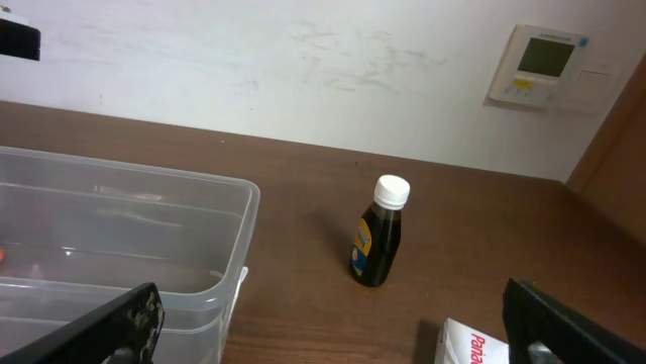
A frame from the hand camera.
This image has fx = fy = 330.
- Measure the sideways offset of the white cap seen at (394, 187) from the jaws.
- It comes to 6.5 cm to the right.
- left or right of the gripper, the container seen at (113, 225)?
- Left!
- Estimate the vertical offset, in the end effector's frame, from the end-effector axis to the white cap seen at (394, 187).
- The up/down move of the end effector in its own frame that lines it up with the white cap seen at (394, 187) is 5.7 cm down.
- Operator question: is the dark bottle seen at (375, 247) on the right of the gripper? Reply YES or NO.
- YES.
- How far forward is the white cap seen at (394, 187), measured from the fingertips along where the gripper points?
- 19.4 cm in the pointing direction.
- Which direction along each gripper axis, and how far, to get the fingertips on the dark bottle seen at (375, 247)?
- Go 5.2 cm to the right, 11.6 cm down and 18.7 cm forward.
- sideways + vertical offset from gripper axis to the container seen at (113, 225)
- The sideways and vertical offset from the gripper's axis to the container seen at (113, 225) is 19.0 cm to the left and 8.9 cm down.
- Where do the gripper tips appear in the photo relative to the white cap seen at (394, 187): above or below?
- The gripper tips appear below the white cap seen at (394, 187) in the photo.
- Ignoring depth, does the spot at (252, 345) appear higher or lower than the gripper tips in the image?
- In the image, the spot at (252, 345) appears lower than the gripper tips.
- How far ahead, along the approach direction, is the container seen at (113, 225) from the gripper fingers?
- 17.9 cm from the fingertips.
